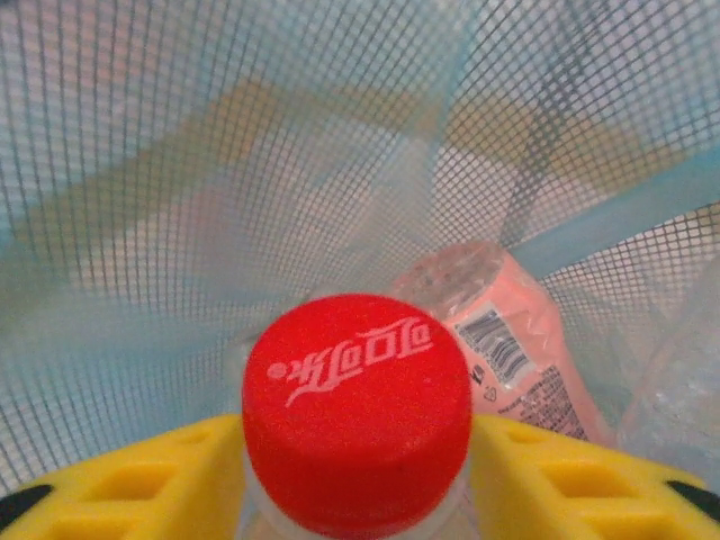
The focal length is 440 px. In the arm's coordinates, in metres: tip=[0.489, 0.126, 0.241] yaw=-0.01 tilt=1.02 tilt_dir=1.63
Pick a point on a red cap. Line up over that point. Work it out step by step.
Red cap: pixel (357, 405)
Where the gripper would land: (357, 438)
Offset right in the picture ≈ 0.003 m
Offset up in the picture ≈ 0.001 m
Picture right, in the arm's axes = (cos(yaw), sin(yaw)) = (cos(-0.01), sin(-0.01)) = (1.000, -0.010)
Picture up, in the arm's axes = (-sin(yaw), cos(yaw)) = (0.010, 1.000)
Move = offset right * picture right + offset up * picture up = 0.003 * (1.000, -0.010) + 0.001 * (0.010, 1.000) = (0.003, 0.001) m
Goal = tip + move = (0.489, 0.126) + (0.003, 0.001) = (0.492, 0.127) m
Distance to move = sqrt(0.003^2 + 0.001^2) = 0.003 m
Lined up to begin with (within 0.02 m)? 0.003 < 0.02, so yes
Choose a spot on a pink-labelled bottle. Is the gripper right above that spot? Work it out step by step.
Pink-labelled bottle: pixel (506, 338)
Where the gripper would land: (357, 438)
Offset right in the picture ≈ 0.047 m
Offset up in the picture ≈ 0.042 m
Picture right, in the arm's axes = (cos(yaw), sin(yaw)) = (cos(-0.01), sin(-0.01)) = (1.000, -0.010)
Picture up, in the arm's axes = (-sin(yaw), cos(yaw)) = (0.010, 1.000)
Move = offset right * picture right + offset up * picture up = 0.047 * (1.000, -0.010) + 0.042 * (0.010, 1.000) = (0.047, 0.042) m
Goal = tip + move = (0.489, 0.126) + (0.047, 0.042) = (0.536, 0.168) m
Distance to move = sqrt(0.047^2 + 0.042^2) = 0.063 m
Lined up (within 0.02 m)? 0.063 >= 0.02, so no
